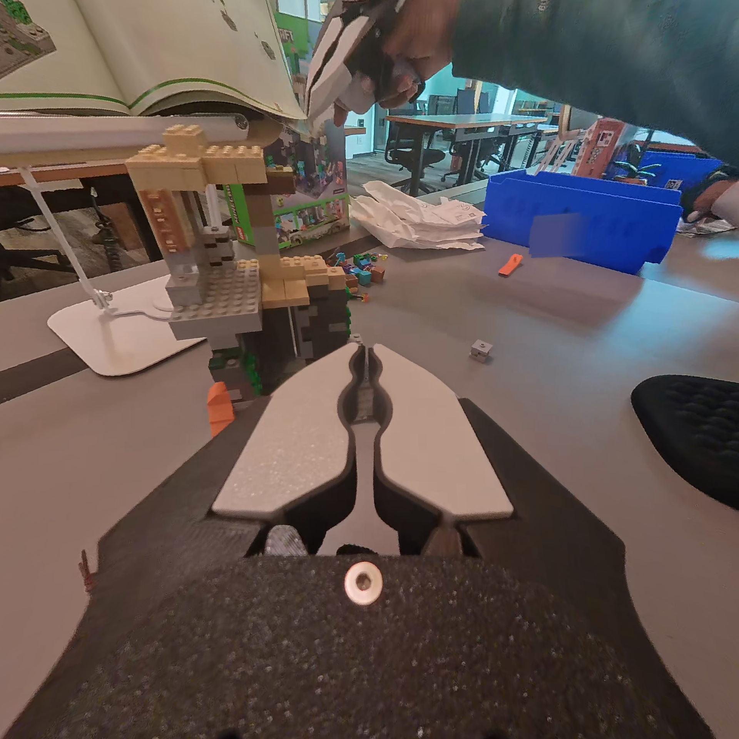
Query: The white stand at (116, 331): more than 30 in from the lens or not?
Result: no
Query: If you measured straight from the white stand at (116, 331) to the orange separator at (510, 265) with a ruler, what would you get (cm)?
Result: 52.1 cm
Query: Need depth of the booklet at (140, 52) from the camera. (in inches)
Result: Roughly 9.0 in from the viewpoint.
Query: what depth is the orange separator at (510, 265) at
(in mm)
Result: 482 mm.
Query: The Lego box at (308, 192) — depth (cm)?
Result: 50.0 cm from the camera.
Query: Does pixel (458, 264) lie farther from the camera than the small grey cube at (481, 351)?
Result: yes
